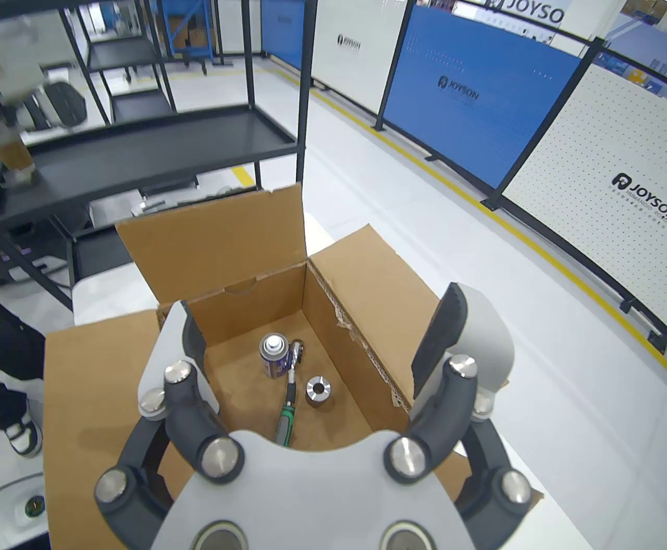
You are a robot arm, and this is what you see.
Input: The metal cylinder at (x=318, y=388): how wide in centimetres? Roughly is fine. Digits only.
Output: 4
Input: Judging from the image, how far is the can at (x=274, y=346) from the metal cylinder at (x=318, y=388) in centimetres? Roughly is fine. Digits only.
Output: 11
Input: Please tell me the depth of the can as seen from the camera. (in centimetres) Roughly is fine. Digits only.
Output: 36
